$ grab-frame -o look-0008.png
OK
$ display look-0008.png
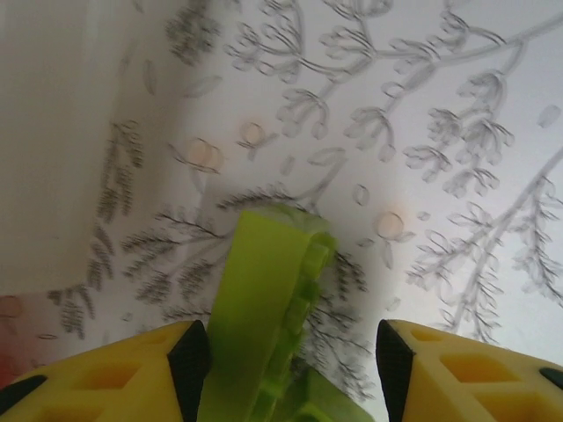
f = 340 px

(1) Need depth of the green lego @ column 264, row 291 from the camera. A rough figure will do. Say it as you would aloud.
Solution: four inches
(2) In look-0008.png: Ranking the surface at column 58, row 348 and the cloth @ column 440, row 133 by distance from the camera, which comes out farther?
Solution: the surface at column 58, row 348
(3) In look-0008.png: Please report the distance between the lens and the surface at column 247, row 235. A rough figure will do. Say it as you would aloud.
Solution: four inches
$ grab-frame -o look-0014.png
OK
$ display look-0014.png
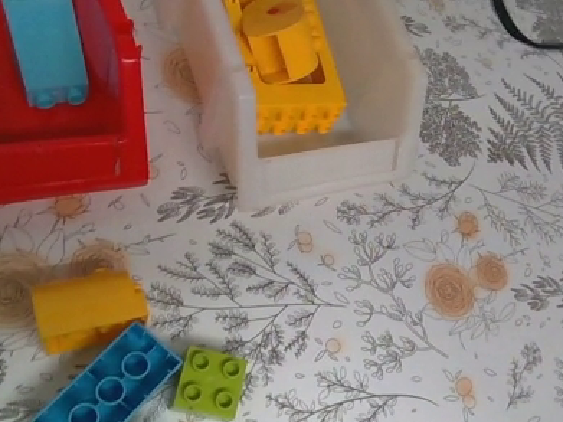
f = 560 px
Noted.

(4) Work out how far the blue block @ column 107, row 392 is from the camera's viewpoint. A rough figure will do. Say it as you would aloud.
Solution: eleven inches
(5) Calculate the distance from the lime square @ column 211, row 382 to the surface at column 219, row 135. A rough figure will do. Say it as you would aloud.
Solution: five inches
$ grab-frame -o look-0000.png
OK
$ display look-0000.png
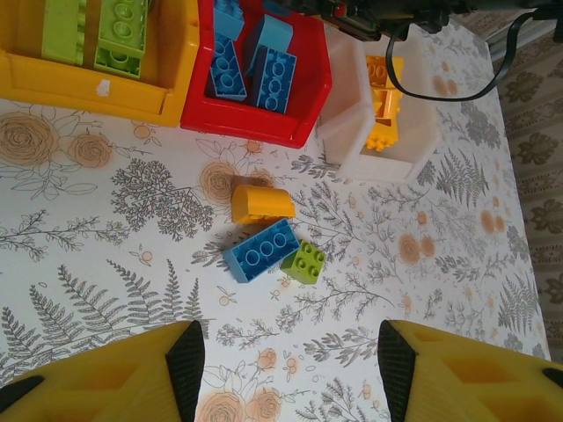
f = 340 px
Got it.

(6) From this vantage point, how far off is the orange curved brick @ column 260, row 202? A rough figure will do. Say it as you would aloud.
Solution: eleven inches
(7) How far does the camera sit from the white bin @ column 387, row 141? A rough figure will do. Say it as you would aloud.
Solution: sixteen inches
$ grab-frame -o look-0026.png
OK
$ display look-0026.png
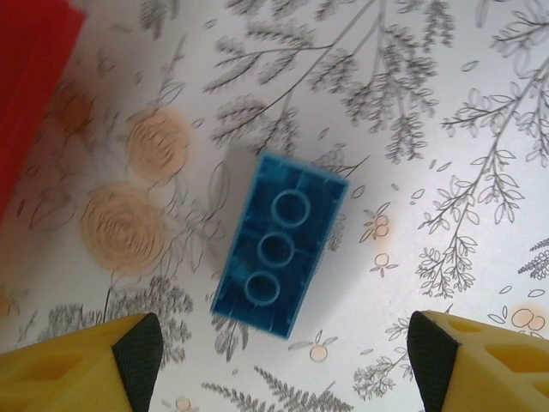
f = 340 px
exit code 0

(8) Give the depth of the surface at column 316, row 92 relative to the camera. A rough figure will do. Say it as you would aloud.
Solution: five inches
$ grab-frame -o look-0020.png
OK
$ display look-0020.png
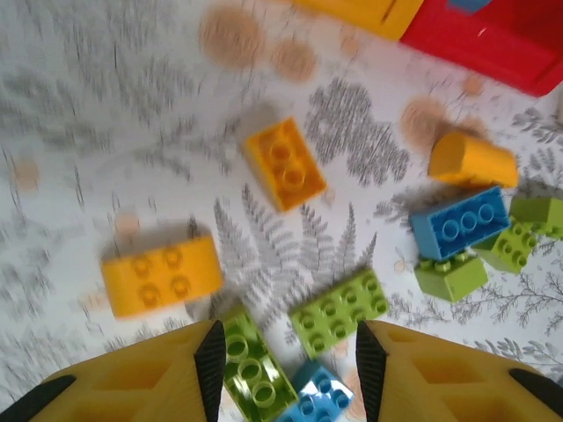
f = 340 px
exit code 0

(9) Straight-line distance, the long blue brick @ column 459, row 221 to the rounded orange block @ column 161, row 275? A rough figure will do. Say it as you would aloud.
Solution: eight inches
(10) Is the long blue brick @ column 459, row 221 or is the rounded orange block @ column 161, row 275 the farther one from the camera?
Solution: the long blue brick
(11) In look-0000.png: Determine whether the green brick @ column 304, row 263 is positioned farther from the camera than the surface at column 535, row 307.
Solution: no
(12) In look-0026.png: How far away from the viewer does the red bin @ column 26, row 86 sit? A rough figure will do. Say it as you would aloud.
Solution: four inches
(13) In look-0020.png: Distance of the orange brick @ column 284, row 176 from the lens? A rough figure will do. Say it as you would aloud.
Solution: eight inches
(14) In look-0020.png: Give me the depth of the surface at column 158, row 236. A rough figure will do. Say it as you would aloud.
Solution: eight inches
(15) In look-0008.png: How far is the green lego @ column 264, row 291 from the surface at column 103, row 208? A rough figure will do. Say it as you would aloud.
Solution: three inches
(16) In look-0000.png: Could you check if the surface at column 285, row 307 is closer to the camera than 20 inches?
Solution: yes
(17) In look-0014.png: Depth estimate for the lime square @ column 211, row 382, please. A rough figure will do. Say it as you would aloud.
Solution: eleven inches
